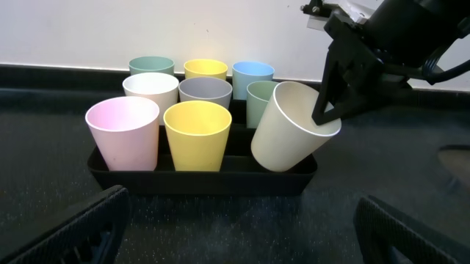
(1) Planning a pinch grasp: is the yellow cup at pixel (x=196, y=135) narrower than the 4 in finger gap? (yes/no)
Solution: Yes
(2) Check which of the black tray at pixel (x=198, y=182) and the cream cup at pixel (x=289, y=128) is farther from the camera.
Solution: The black tray
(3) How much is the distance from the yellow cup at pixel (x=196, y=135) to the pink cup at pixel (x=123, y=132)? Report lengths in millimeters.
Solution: 75 mm
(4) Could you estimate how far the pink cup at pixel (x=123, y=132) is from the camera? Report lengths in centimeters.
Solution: 24.8 cm
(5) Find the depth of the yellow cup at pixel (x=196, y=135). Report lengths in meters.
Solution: 0.255 m
